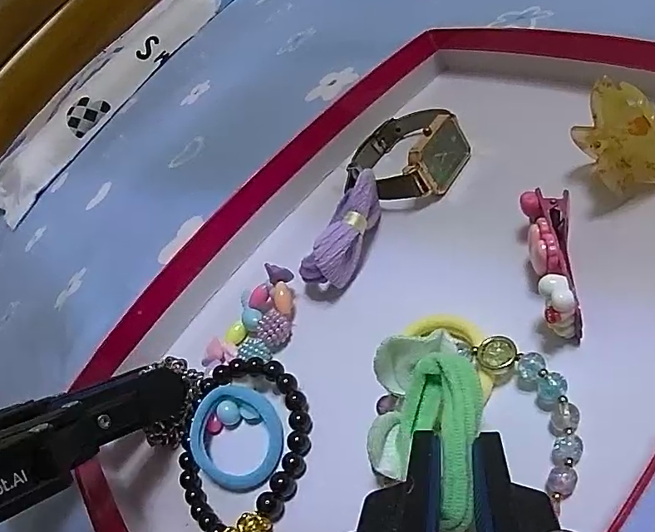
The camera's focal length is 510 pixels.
Which is farther from the spot the photo was taken from, point (352, 437) or point (502, 103)? Tell me briefly. Of the pair point (352, 437) and point (502, 103), the one farther out is point (502, 103).
Which is farther from the spot the photo was taken from, point (146, 461) or point (243, 479)? Tell me briefly. Of the pair point (146, 461) and point (243, 479), the one farther out is point (146, 461).
Which is farther from the spot the photo was taken from, point (306, 407) or point (235, 217)? Tell me briefly. Of the pair point (306, 407) and point (235, 217), the one farther out is point (235, 217).
Camera distance of point (474, 74)? Tell me briefly. Point (474, 74) has a depth from the camera of 266 mm.
Find the real distance, not the image one, between point (352, 437) and point (235, 217). Tell me briefly. Straight-line distance, point (352, 437) to point (235, 217): 132 mm.
how far is point (146, 461) from point (502, 103) in real life
Tell me briefly. Point (502, 103) and point (146, 461) are 237 mm apart.
How far are point (243, 479) and point (306, 407) from each other? Tell me briefly. The real-world distance between point (243, 479) and point (306, 407) is approximately 34 mm.
